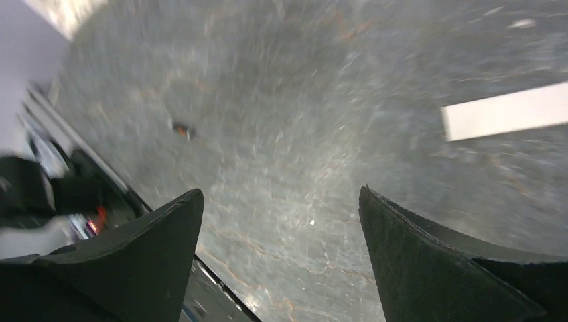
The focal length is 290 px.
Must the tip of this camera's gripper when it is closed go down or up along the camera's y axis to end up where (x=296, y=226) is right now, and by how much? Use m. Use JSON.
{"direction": "down", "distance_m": 0.049}

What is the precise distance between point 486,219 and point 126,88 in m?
0.472

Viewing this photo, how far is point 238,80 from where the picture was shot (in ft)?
1.101

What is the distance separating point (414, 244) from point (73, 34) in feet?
2.103

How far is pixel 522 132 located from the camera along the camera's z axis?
0.213 metres

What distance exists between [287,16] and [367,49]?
99 millimetres

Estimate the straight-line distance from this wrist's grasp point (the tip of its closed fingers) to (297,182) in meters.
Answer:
0.148

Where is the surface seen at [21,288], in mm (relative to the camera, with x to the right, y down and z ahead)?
(-45, 22, 49)

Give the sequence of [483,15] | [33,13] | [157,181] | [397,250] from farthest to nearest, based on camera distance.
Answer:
1. [33,13]
2. [157,181]
3. [483,15]
4. [397,250]

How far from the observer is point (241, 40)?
1.104 ft

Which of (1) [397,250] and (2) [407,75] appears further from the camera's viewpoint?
(2) [407,75]

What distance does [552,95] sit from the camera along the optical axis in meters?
0.205

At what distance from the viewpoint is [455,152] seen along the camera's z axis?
232 millimetres

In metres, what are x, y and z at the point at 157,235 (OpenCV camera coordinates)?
(-0.042, 0.025, 0.096)

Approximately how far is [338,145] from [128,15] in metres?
0.391

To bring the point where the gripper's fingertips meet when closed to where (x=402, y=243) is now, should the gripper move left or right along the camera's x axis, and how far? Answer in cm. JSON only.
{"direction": "right", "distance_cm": 4.1}

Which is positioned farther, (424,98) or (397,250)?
(424,98)

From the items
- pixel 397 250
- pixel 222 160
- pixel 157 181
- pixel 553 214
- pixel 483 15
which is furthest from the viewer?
pixel 157 181

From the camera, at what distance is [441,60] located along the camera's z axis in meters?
0.240

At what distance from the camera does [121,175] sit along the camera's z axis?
42.9 cm

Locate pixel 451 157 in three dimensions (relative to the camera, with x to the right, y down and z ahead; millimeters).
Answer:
(137, -3, 234)

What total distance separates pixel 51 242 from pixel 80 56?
33.0 centimetres

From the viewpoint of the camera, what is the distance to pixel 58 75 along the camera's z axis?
529 millimetres

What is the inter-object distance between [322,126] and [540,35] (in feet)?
0.582

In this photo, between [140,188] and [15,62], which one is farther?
[15,62]

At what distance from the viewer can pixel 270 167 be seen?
31.1cm

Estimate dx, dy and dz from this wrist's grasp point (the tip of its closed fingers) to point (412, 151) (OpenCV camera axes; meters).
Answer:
(0.113, -0.025, 0.098)
